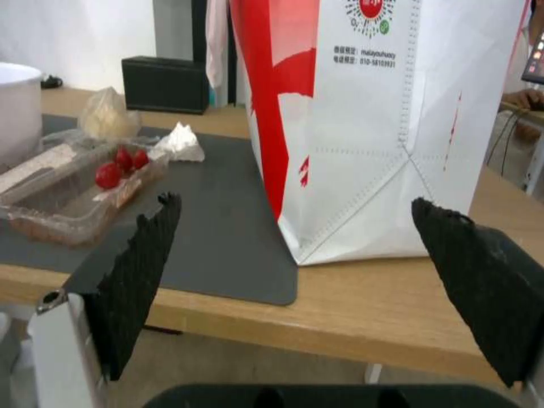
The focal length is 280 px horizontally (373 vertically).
From the camera's point of view, which is nearer: pixel column 521, row 264 or the bag at column 391, row 124? -> When pixel column 521, row 264 and the bag at column 391, row 124 are compared by distance to the camera, the closer is pixel column 521, row 264.
From the camera's point of view, which is nearer: pixel column 289, row 259 or pixel column 174, row 351? -> When pixel column 289, row 259 and pixel column 174, row 351 are compared by distance to the camera, the closer is pixel column 289, row 259.
From the camera's point of view, which is nearer: pixel column 482, row 100 or pixel column 120, row 218? -> When pixel column 482, row 100 and pixel column 120, row 218 are compared by distance to the camera, the closer is pixel column 482, row 100.
From the camera's point of view, which is nearer: pixel column 170, row 225 or pixel column 274, row 247? -> When pixel column 170, row 225 and pixel column 274, row 247 are compared by distance to the camera, the closer is pixel column 170, row 225.
